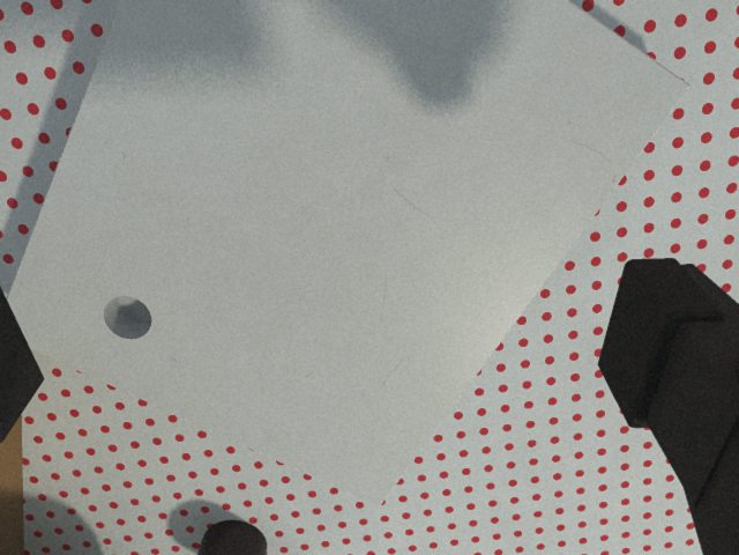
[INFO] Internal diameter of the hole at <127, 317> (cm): 1.4 centimetres
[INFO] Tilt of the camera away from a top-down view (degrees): 21°
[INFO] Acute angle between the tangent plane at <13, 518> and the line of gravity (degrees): 0°
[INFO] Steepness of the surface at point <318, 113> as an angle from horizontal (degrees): 0°
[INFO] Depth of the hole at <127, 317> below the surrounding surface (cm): 1.1 centimetres
